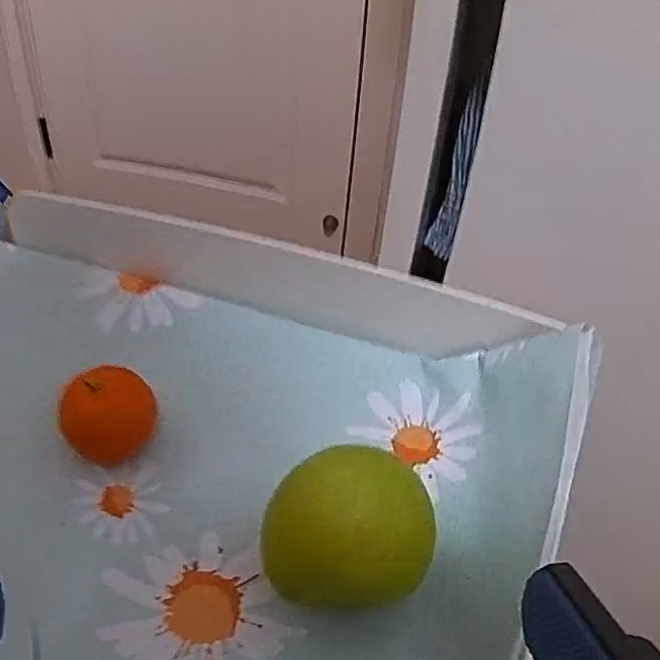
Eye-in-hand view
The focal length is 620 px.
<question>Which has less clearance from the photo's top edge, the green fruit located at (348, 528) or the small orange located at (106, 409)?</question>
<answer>The small orange.</answer>
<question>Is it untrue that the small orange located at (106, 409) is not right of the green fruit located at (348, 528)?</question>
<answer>No.</answer>
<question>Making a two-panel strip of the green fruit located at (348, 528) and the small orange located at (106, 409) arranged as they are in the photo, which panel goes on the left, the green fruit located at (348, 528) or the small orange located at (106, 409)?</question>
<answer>The small orange.</answer>
